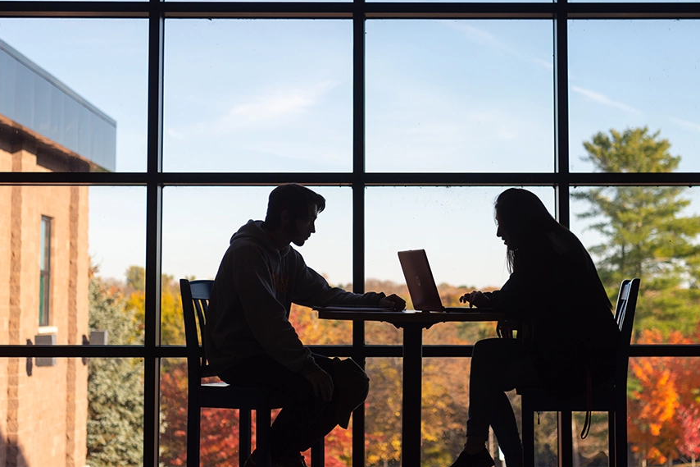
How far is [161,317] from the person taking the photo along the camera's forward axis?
4166 millimetres

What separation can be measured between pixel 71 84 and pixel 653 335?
9.53 feet

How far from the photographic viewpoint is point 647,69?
162 inches

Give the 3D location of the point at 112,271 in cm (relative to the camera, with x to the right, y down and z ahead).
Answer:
(-108, 17, 414)

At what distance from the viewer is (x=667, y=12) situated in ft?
13.5

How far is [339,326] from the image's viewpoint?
4.12m

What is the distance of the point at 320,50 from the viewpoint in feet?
13.8

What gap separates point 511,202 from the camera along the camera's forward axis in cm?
321

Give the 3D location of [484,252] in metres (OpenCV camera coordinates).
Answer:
(0.61, 0.09, 4.07)

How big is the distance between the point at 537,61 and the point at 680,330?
140cm

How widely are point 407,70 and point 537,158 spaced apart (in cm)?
73

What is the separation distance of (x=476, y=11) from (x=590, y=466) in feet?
6.99

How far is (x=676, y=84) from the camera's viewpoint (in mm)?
4089

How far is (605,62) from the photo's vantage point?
413 cm

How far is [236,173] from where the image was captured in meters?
4.12

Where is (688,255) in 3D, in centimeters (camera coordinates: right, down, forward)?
(155, 10, 403)

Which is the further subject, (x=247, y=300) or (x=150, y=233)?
(x=150, y=233)

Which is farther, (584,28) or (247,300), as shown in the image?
(584,28)

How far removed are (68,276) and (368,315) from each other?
176 cm

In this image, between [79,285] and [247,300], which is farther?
[79,285]

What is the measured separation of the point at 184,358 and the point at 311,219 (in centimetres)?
123
